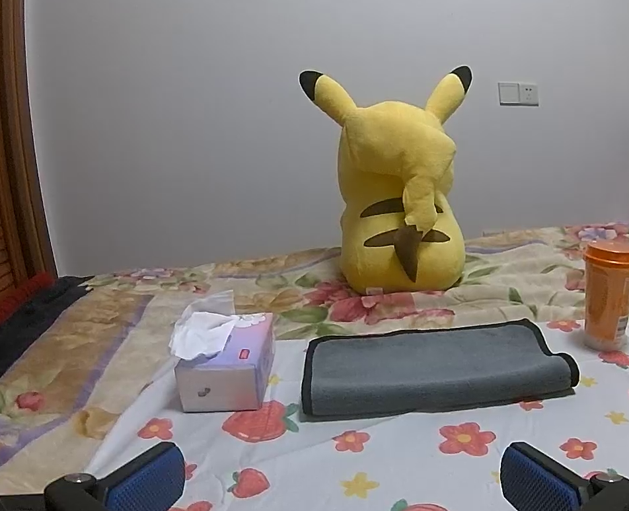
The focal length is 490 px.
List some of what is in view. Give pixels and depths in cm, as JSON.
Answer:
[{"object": "grey towel", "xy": [435, 369], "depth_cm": 52.7}, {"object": "tissue box", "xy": [224, 362], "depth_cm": 49.9}]

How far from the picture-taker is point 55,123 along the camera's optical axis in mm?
1795

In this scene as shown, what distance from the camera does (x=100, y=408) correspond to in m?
0.559

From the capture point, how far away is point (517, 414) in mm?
441

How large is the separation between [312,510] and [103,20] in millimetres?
1979

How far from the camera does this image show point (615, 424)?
39.8 centimetres

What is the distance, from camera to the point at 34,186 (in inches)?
69.79

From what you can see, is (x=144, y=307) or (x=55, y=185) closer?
(x=144, y=307)

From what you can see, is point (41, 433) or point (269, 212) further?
point (269, 212)

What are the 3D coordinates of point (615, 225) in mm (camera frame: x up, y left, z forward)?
(108, -789, 1131)

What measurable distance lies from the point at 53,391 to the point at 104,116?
1.506m

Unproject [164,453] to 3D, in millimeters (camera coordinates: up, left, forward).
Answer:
(-51, 41, 119)

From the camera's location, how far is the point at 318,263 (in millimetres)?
1088

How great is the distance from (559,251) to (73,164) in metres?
1.783

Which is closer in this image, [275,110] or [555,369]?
[555,369]

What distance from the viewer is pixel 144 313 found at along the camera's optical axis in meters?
0.868

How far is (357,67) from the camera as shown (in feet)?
5.801

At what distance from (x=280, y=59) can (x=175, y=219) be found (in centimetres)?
73.6
